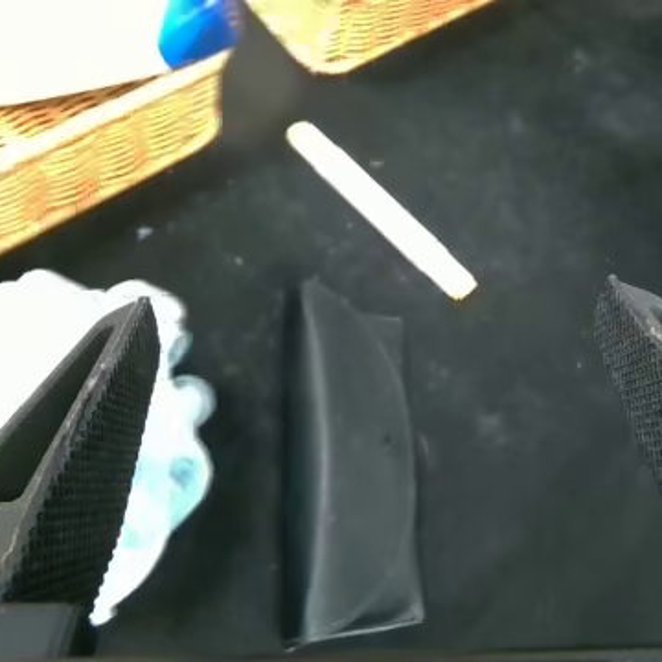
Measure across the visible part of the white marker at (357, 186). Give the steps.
Physical size ≈ 15.7 cm
Edge pixels: (293, 126), (469, 293)
Size in pixels = √((469 − 293)² + (293 − 126)²) = 243 px
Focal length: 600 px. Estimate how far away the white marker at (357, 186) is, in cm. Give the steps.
Distance = focal length × physical size / size in pixels = 600 × 15.7 / 243 = 38.8 cm
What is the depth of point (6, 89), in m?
0.314
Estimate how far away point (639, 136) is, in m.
0.467
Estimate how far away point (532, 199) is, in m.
0.418
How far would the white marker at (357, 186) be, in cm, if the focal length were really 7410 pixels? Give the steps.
Distance = focal length × physical size / size in pixels = 7410 × 15.7 / 243 = 478.8 cm
